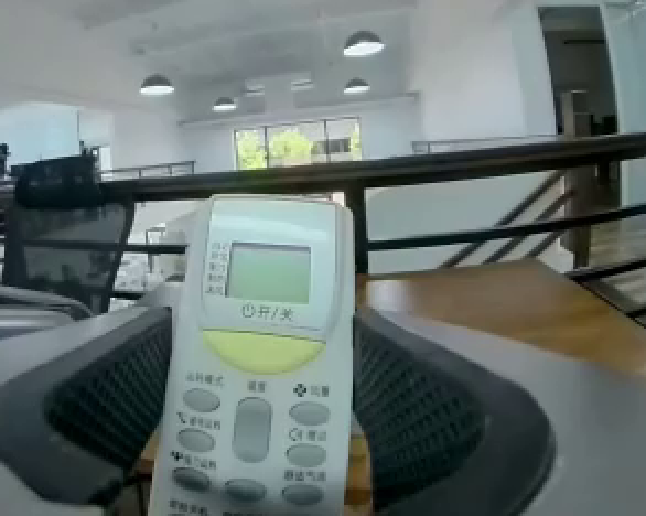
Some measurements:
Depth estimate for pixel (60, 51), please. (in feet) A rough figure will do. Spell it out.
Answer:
eleven feet
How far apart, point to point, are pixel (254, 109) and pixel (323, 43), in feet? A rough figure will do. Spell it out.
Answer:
six feet
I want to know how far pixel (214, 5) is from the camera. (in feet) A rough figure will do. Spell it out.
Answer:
eleven feet
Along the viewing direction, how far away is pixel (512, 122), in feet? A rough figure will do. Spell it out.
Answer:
ten feet
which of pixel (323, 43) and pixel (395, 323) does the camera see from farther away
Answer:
pixel (323, 43)
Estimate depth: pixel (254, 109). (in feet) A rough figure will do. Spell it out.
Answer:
eighteen feet
